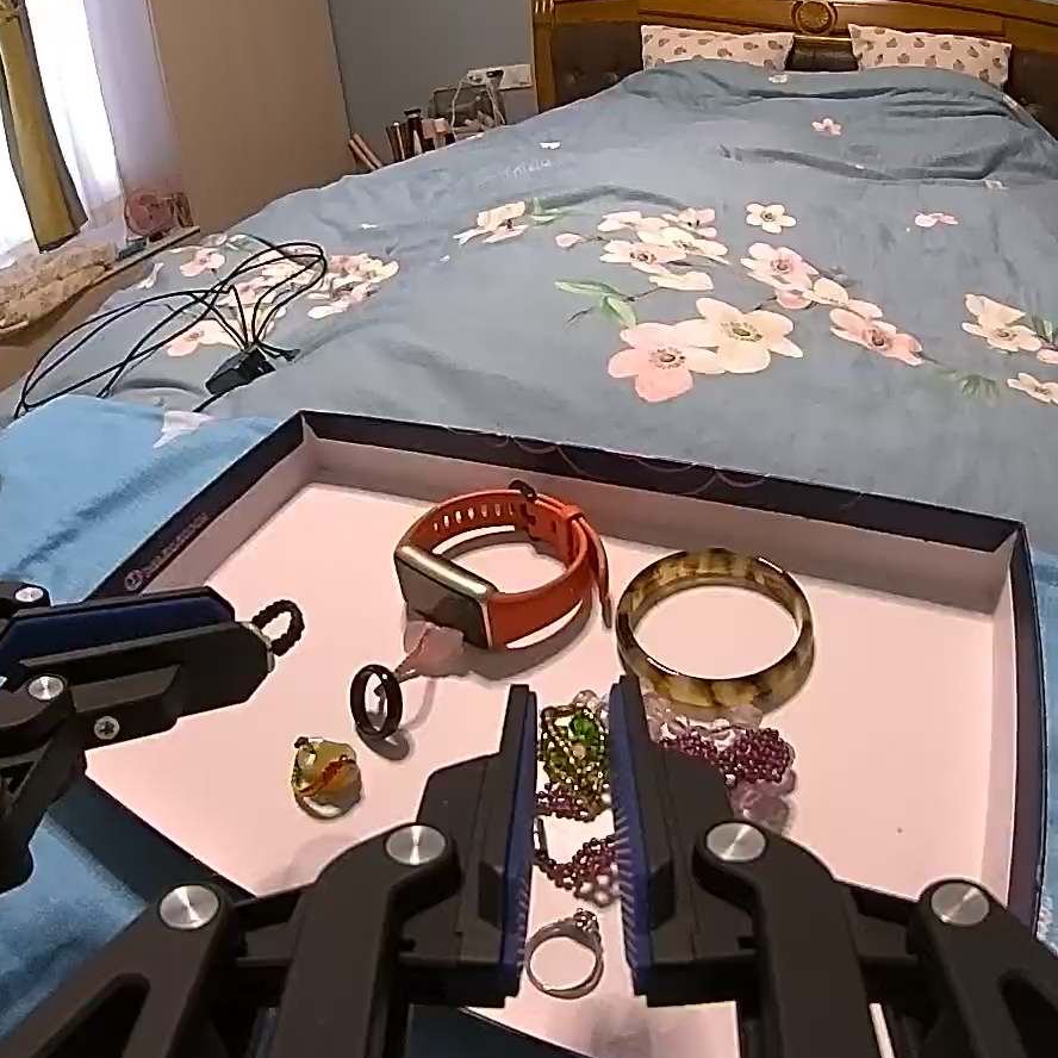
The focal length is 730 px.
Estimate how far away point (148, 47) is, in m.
1.749
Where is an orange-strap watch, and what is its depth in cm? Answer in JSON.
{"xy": [492, 618], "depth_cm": 22.1}
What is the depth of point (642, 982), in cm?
6.8
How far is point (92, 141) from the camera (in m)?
1.976
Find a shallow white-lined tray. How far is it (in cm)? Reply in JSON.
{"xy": [903, 726], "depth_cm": 19.2}
